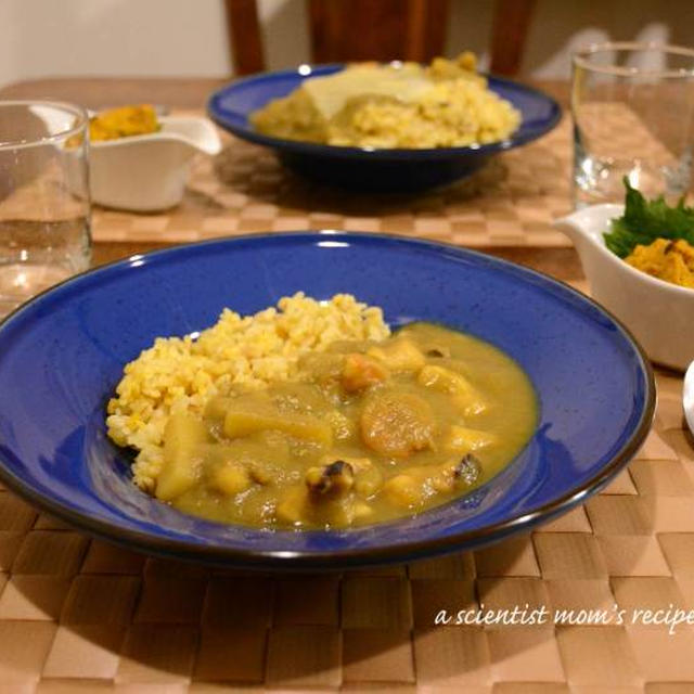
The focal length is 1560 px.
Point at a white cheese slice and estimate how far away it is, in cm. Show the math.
Pixel: (365, 85)
Edge pixels: (308, 93), (429, 80)
Size in pixels = sqrt((429 - 308)**2 + (93 - 80)**2) = 122 px
Actual size ~ 7.8 cm
Depth = focal length * actual size / size in pixels = 1560 * 7.8 / 122 = 99.7 cm
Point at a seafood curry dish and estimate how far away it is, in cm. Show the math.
Pixel: (346, 431)
Edge pixels: (141, 473), (531, 395)
Size in pixels = sqrt((531 - 141)**2 + (473 - 395)**2) = 398 px
Actual size ~ 16.5 cm
Depth = focal length * actual size / size in pixels = 1560 * 16.5 / 398 = 64.7 cm
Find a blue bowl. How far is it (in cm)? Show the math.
Pixel: (373, 159)
Edge pixels: (210, 114), (552, 127)
Size in pixels = sqrt((552 - 210)**2 + (127 - 114)**2) = 342 px
Actual size ~ 20.5 cm
Depth = focal length * actual size / size in pixels = 1560 * 20.5 / 342 = 93.5 cm
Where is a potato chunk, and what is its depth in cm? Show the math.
Pixel: (274, 421)
Edge pixels: (226, 416), (332, 432)
Size in pixels = sqrt((332 - 226)**2 + (432 - 416)**2) = 107 px
Actual size ~ 4.4 cm
Depth = focal length * actual size / size in pixels = 1560 * 4.4 / 107 = 64.1 cm
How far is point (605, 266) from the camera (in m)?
0.756
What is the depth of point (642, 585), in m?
0.621
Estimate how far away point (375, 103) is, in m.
0.967
